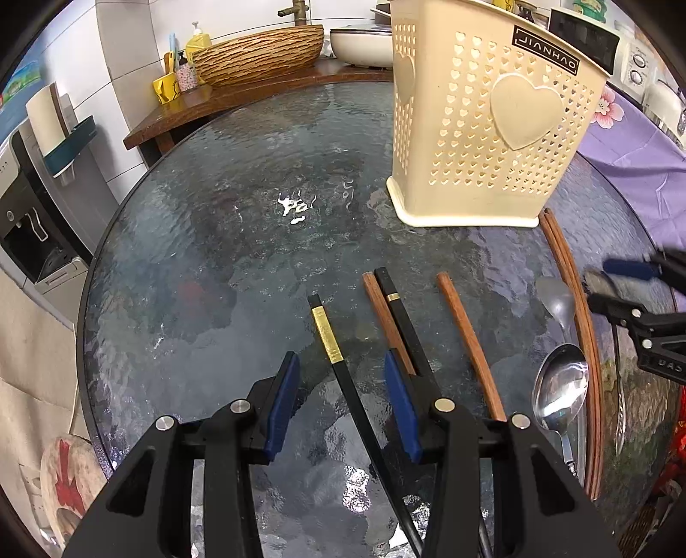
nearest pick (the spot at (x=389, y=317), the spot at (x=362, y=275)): the spot at (x=389, y=317)
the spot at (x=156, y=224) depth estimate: 8 inches
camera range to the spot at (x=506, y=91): 3 inches
